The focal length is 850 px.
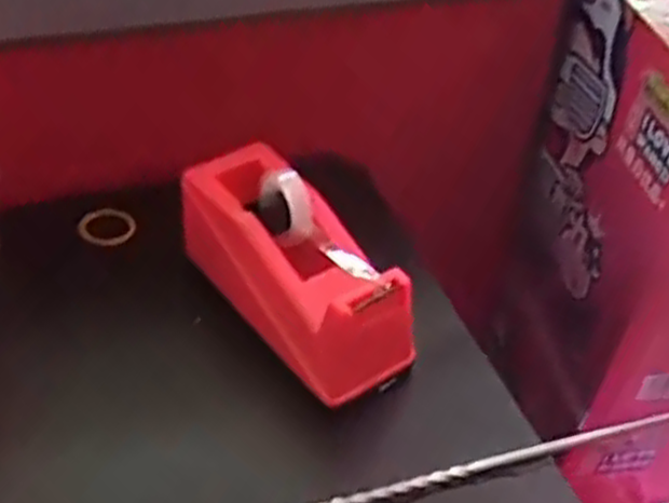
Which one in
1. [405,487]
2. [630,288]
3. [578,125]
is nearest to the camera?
[405,487]

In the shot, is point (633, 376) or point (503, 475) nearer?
point (503, 475)

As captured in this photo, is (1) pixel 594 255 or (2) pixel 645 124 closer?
(2) pixel 645 124

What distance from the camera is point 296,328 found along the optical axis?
0.435 metres

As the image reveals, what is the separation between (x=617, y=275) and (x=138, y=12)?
0.385 m

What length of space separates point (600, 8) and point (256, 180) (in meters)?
0.301

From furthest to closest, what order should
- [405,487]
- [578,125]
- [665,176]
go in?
[578,125] > [665,176] > [405,487]

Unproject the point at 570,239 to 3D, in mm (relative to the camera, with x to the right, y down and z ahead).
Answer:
(179, -9, 652)

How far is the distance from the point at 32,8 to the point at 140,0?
0.081 m

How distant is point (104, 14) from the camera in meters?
0.613

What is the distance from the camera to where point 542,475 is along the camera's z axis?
0.416 metres

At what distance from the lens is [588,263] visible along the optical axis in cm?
62.8

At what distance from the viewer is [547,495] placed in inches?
16.15

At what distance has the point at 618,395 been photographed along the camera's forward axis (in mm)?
656

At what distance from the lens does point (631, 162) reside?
57.1cm

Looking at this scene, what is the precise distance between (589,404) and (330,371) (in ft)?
1.019

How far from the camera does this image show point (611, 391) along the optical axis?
65.9 centimetres

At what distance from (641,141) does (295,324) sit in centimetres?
27.2

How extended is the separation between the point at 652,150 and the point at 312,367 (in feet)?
0.878

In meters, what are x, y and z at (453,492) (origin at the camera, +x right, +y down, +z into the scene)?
(0.058, 0.118, 0.414)

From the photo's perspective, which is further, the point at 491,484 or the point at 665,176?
the point at 665,176

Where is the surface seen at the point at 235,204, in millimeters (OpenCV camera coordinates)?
(-54, -26, 460)

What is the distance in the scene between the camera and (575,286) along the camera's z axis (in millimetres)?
653
